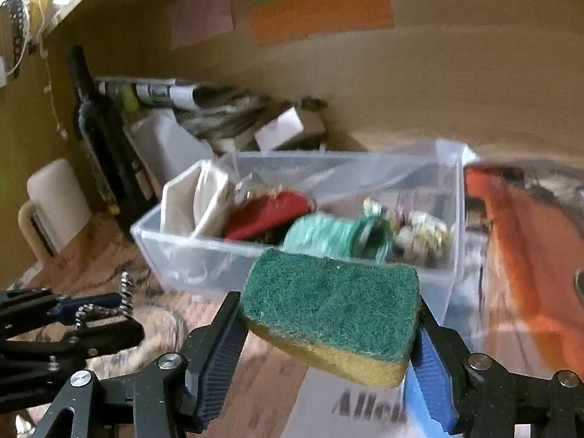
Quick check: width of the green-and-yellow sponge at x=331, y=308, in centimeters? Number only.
4.1
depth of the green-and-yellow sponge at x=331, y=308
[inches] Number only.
4.0
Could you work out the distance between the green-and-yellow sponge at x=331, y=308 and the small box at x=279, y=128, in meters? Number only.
0.340
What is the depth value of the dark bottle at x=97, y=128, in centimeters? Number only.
32.3
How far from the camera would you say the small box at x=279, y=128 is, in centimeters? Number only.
40.1
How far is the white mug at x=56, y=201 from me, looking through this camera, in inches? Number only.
12.9
